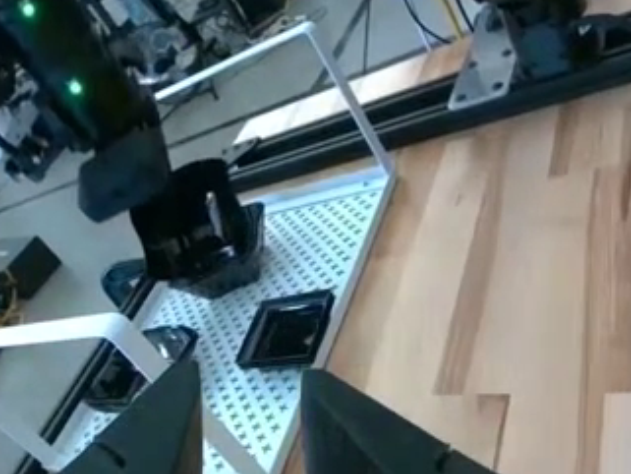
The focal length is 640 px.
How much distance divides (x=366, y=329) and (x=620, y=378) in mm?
158

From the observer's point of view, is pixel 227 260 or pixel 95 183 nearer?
pixel 95 183

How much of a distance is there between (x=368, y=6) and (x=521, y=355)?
140.85 inches

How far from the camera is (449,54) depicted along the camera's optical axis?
703 mm

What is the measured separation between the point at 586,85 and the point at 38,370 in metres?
2.413

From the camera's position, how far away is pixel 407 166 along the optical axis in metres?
0.584

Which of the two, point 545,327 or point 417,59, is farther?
point 417,59

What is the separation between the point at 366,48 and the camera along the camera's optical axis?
3.248 metres

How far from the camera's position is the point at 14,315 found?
2973 millimetres

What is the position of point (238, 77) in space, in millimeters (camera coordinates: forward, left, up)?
(3949, 482, 970)

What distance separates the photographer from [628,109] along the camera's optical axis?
49.8cm

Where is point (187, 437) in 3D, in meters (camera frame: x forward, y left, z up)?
(0.078, 0.016, -0.025)

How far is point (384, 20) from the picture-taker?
11.183 ft

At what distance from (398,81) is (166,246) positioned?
1.123ft

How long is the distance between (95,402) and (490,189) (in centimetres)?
34.8

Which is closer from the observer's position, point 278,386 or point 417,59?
point 278,386

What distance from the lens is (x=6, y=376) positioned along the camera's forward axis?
2.542 metres

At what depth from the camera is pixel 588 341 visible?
1.184ft

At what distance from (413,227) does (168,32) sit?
4139 millimetres

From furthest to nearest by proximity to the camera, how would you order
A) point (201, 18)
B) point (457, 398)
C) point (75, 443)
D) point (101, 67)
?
point (201, 18)
point (75, 443)
point (101, 67)
point (457, 398)

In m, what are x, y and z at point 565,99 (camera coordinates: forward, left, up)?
(0.540, -0.187, 0.104)

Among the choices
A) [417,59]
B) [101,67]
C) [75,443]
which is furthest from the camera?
[417,59]

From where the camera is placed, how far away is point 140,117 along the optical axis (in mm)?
443
